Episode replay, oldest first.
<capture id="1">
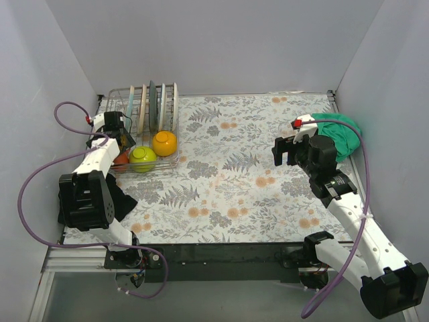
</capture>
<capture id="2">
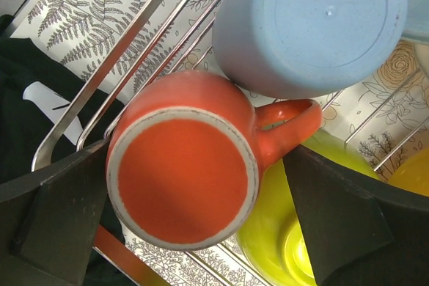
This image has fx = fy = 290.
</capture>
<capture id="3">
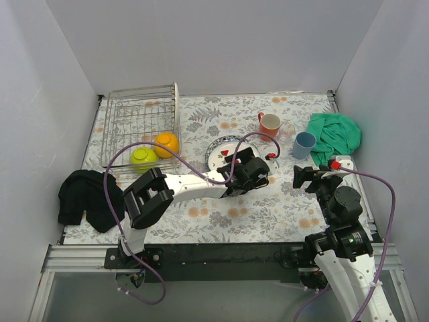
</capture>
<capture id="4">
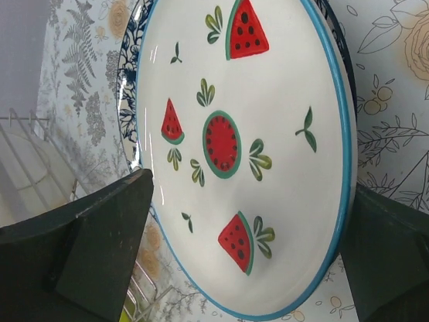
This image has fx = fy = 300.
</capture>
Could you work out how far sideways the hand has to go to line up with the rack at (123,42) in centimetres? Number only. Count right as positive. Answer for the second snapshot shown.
-3.2
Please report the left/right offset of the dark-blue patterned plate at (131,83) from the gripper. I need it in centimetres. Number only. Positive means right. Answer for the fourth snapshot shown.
-9.4
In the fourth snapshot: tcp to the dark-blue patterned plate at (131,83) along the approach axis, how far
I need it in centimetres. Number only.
12.0
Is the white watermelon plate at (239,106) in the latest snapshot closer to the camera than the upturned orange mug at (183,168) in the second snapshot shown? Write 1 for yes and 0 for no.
0
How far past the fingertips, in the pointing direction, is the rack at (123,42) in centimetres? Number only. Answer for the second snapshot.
2.1
